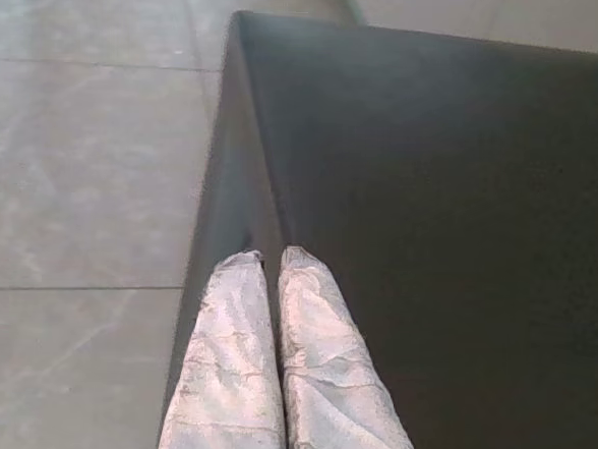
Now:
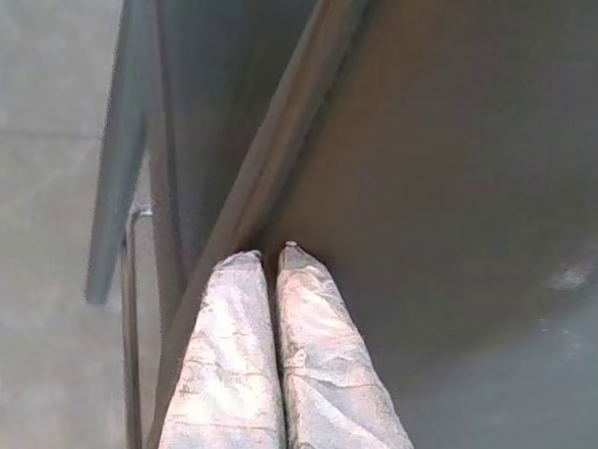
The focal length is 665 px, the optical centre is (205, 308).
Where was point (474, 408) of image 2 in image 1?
out of view
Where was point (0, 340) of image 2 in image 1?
out of view
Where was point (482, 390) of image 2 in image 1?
out of view
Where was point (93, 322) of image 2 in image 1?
out of view
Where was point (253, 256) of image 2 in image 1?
on the gripper
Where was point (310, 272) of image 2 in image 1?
on the gripper
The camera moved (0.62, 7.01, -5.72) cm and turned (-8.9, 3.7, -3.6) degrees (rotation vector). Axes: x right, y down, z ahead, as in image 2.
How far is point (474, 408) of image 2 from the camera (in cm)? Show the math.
In image 1: out of view, so can't triangulate
Estimated depth ≈ 19.7 cm
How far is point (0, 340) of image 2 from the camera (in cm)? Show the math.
In image 1: out of view, so can't triangulate
Estimated depth ≈ 80.1 cm
